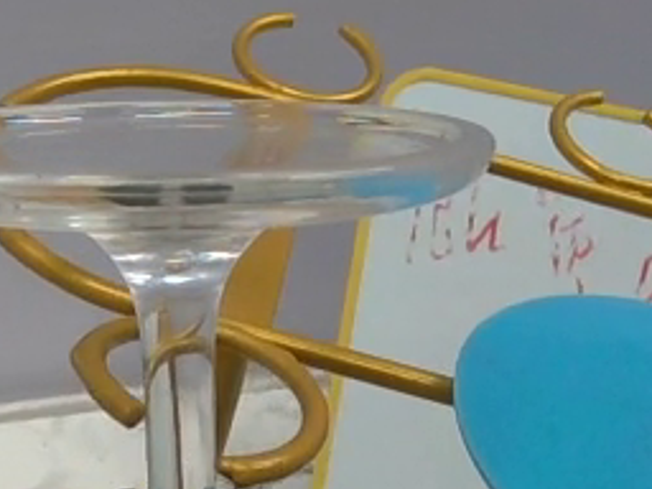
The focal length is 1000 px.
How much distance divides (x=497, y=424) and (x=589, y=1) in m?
0.531

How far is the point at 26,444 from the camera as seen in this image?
1.848ft

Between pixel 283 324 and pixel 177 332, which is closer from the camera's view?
pixel 177 332

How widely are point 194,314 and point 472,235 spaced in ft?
1.362

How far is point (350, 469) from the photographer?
0.498m

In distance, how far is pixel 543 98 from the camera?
53.5 cm

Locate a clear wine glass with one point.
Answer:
[174,342]

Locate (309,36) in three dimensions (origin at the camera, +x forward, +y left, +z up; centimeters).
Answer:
(54.4, 1.0, 10.7)

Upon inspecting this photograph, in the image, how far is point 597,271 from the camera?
530 millimetres

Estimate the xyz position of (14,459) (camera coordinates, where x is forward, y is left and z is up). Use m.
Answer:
(0.550, 0.179, -0.122)

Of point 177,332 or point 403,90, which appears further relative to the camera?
point 403,90

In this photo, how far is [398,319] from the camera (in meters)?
0.510

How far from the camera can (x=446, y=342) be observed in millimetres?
513

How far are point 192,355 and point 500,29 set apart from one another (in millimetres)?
518

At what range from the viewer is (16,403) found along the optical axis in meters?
0.589

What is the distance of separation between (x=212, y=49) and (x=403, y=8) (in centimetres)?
11.0

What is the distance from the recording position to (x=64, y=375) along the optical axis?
0.602 metres

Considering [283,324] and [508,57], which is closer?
[508,57]
